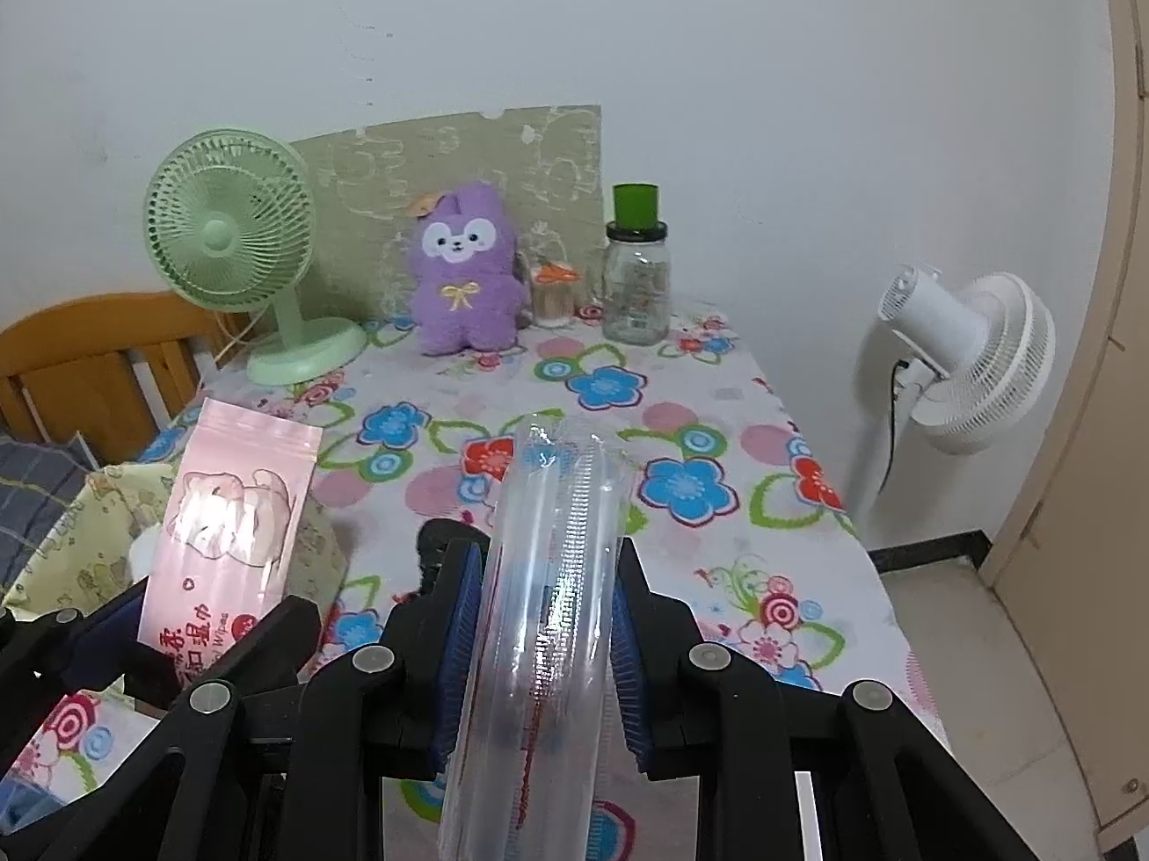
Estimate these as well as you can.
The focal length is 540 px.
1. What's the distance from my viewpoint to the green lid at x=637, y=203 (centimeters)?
55.8 centimeters.
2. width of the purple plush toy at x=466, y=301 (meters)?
0.124 meters.
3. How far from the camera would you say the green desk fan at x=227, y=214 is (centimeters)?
46.8 centimeters.
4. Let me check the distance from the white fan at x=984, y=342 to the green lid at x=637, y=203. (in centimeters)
52.5 centimeters.
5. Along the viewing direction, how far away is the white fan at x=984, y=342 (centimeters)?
55.7 centimeters.
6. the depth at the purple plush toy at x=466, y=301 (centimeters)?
62.3 centimeters.
